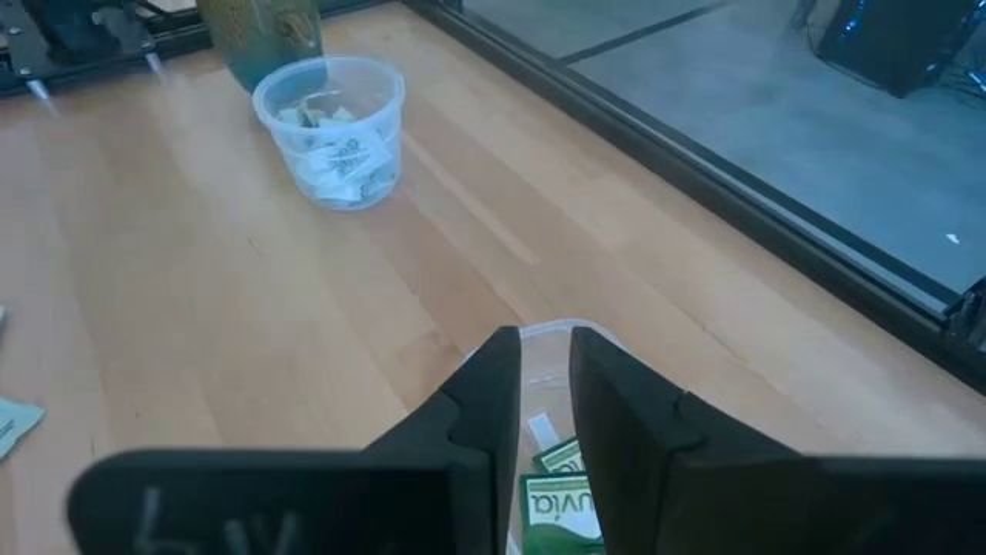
Q1. Is the green packet at pixel (563, 531) still farther away than 8 in along the line the tool tip is pointing? Answer yes or no.
A1. No.

Q2. Do we move right or left to line up with the green packet at pixel (563, 531)?
A2. Right.

Q3. Self-check: in my camera frame, up or down to aim at the green packet at pixel (563, 531)?
A3. Down.

